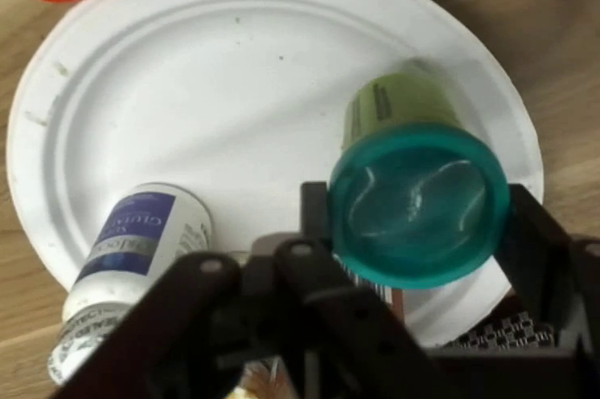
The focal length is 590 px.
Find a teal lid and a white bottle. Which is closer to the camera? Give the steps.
Teal lid: pixel (420, 200), depth ≈ 16.4 cm
White bottle: pixel (155, 230), depth ≈ 23.5 cm
Depths: 16.4 < 23.5
Closer to the camera: teal lid
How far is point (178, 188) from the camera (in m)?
0.263
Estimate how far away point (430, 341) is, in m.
0.281
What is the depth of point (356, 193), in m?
0.163
